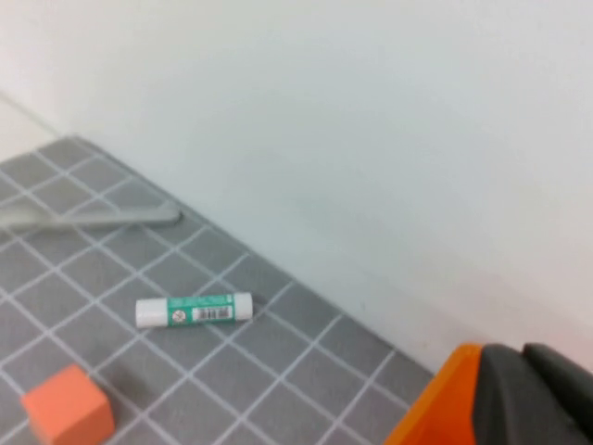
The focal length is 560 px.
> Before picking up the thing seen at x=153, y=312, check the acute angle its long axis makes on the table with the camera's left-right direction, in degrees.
10
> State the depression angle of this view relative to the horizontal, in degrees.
41
